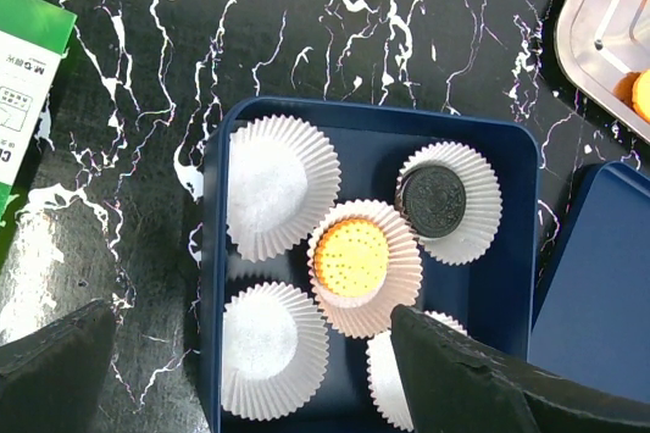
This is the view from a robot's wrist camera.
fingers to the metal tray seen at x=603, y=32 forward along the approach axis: 267 mm
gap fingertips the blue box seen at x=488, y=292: 214 mm
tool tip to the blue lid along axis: 108 mm
